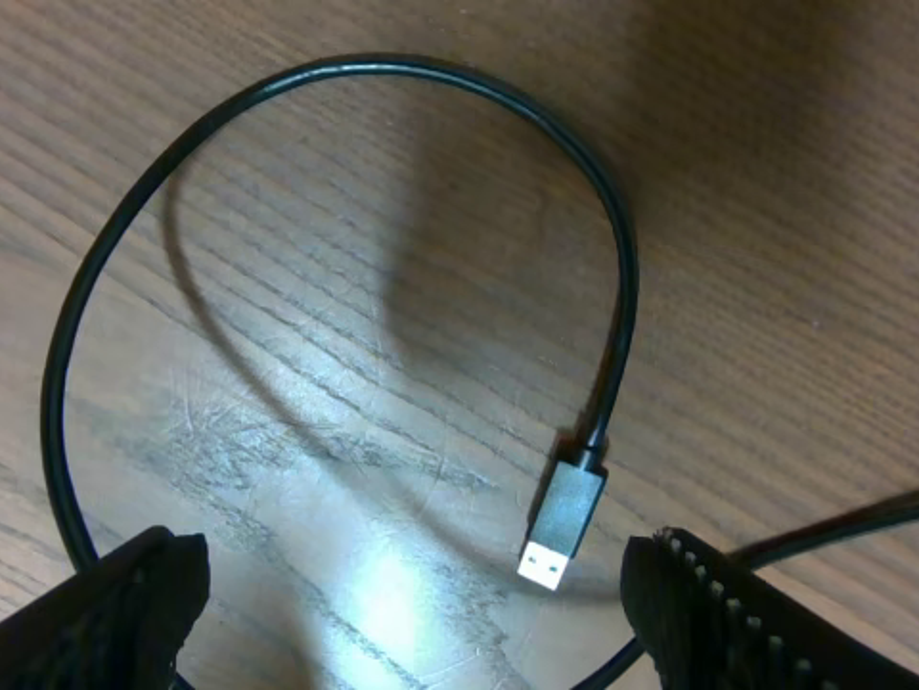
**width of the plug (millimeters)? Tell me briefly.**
I'd put it at 15 millimeters.

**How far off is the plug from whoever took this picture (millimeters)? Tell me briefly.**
About 172 millimeters from the camera.

